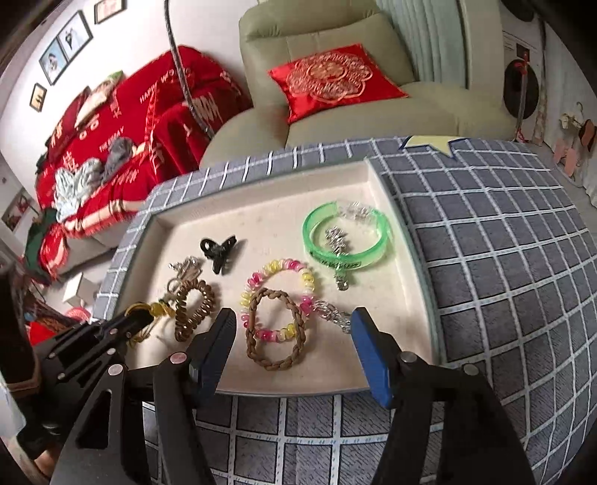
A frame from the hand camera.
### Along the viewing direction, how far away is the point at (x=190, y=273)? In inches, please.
8.9 in

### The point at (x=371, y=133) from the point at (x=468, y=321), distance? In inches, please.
19.6 in

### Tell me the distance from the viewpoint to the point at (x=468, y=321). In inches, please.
5.2 in

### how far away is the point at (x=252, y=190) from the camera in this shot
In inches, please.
10.0 in

